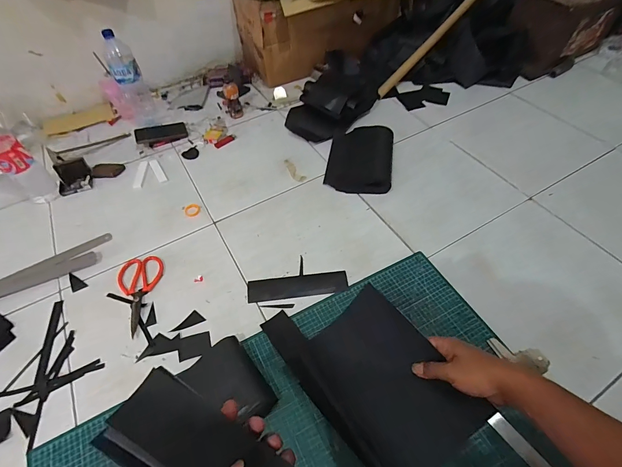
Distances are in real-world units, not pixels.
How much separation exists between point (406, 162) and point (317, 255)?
425 millimetres

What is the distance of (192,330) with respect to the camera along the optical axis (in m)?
0.732

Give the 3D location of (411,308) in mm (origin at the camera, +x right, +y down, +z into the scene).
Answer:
(227, 170, 739)

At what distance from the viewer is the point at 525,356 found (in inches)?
24.87

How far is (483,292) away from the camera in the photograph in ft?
2.594

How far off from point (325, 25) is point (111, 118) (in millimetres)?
885

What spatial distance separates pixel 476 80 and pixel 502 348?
102.1 centimetres

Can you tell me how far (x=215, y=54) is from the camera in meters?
1.407

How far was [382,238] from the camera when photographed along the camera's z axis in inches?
33.46

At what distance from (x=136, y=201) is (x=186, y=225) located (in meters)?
0.201

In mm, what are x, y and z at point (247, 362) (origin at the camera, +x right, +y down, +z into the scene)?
(-127, 256, 654)

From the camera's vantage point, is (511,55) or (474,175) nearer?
(474,175)

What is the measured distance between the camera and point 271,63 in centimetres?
127.5

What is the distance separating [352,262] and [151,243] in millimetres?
538

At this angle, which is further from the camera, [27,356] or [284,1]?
[284,1]

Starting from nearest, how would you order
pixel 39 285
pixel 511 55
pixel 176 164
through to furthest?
1. pixel 39 285
2. pixel 176 164
3. pixel 511 55

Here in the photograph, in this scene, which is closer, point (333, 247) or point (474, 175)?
point (333, 247)

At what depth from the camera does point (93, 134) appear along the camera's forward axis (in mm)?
1204

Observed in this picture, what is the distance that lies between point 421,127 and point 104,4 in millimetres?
1160

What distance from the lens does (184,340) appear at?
2.356ft

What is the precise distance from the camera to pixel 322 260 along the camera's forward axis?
0.824 meters

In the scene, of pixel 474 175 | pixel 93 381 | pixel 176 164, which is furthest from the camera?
pixel 176 164

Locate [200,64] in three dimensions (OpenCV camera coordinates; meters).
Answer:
(-0.474, -0.724, 1.406)
